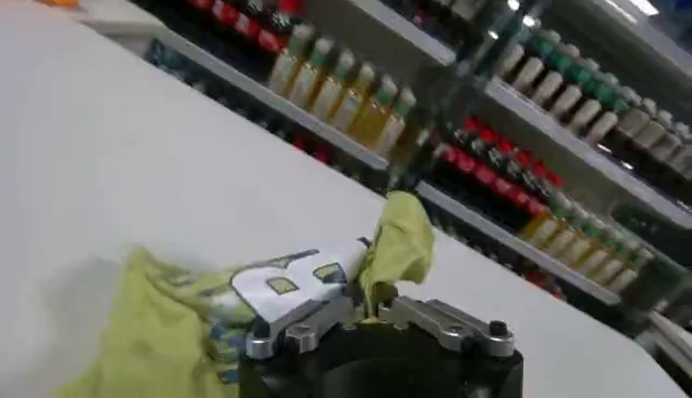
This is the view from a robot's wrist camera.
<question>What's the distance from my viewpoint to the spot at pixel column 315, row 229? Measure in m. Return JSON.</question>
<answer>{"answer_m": 0.398}</answer>
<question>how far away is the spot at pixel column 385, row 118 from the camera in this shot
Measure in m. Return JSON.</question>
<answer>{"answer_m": 1.085}</answer>
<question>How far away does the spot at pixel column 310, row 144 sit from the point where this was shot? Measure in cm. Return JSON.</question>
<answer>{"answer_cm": 121.4}</answer>
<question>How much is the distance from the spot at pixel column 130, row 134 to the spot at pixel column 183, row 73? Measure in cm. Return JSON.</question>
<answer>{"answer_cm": 97.5}</answer>
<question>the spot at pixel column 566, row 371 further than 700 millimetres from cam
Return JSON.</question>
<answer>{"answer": false}</answer>
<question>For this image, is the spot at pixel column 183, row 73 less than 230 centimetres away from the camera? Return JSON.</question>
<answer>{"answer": true}</answer>
